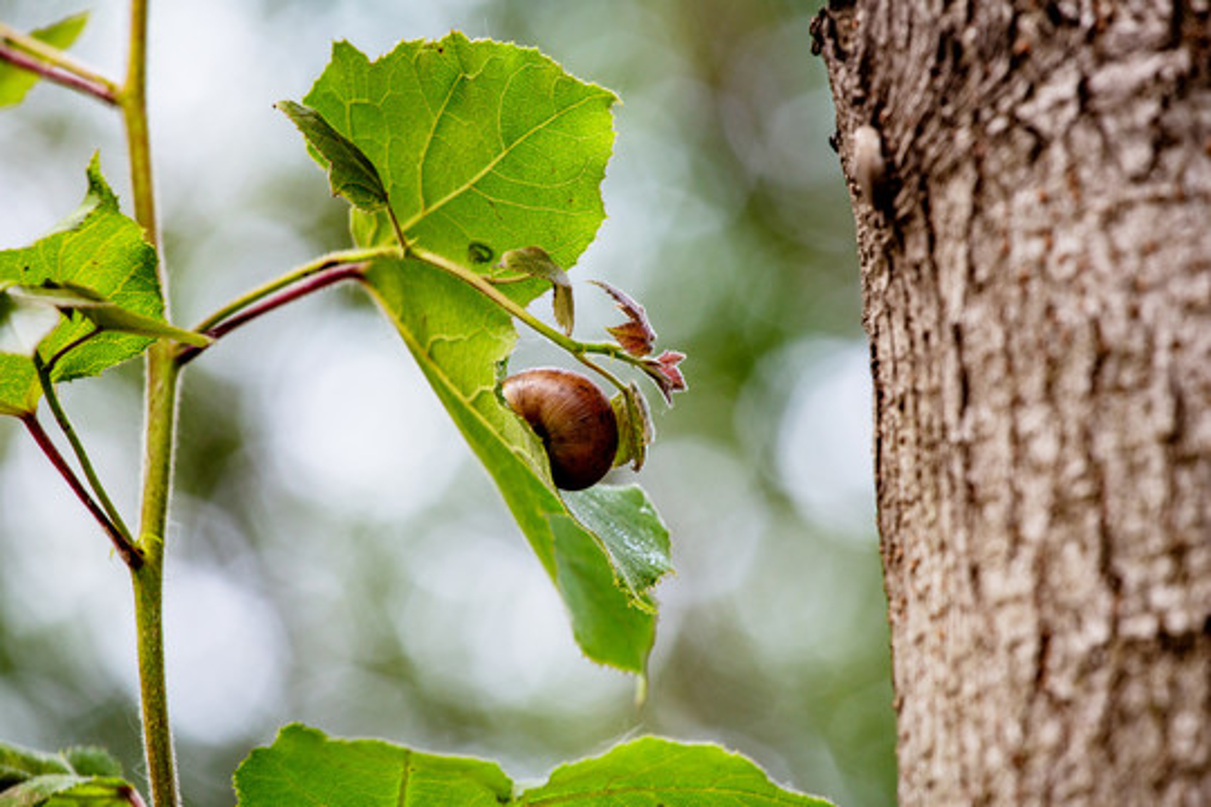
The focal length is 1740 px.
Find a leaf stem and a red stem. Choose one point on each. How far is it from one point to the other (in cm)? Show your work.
Leaf stem: pixel (528, 317), depth ≈ 27.2 cm
Red stem: pixel (279, 303), depth ≈ 28.9 cm
Offset across the image ≈ 4.2 cm
Depth offset = 28.9 − 27.2 = 1.7 cm
Distance = √(offset across the image² + depth offset²) = √(4.2² + 1.7²) = 4.5 cm
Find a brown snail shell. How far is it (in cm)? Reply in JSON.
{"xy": [568, 422], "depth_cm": 28.7}
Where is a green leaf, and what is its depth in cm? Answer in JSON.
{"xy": [476, 209], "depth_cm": 30.3}
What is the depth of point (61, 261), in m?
0.27
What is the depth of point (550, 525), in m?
0.27
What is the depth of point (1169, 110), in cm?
22.2
